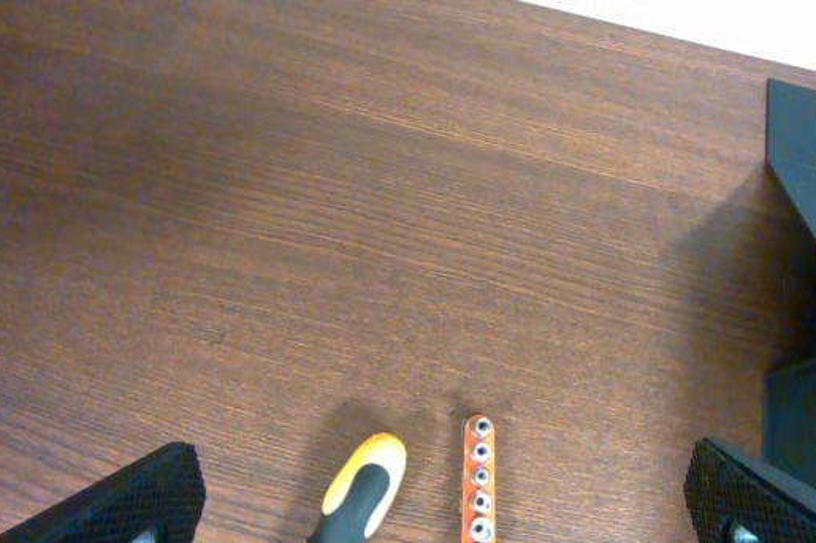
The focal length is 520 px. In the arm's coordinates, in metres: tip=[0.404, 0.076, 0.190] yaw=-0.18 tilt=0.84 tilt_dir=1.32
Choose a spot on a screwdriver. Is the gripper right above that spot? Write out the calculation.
Screwdriver: pixel (368, 482)
Spot straight below the gripper: (418, 482)
Gap right in the image ≈ -0.024 m
Gap up in the image ≈ 0.000 m
Image right, in the arm's axes = (cos(yaw), sin(yaw)) = (cos(-0.18), sin(-0.18)) = (0.984, -0.179)
Image up, in the arm's axes = (-sin(yaw), cos(yaw)) = (0.179, 0.984)
Move = gap right × image right + gap up × image up = -0.024 × (0.984, -0.179) + 0.000 × (0.179, 0.984) = (-0.024, 0.004) m
Goal = tip + move = (0.404, 0.076) + (-0.024, 0.004) = (0.380, 0.080) m
Distance to move = √((-0.024)² + 0.004²) = 0.024 m
Lined up (within 0.02 m)? 0.024 ≥ 0.02, so no
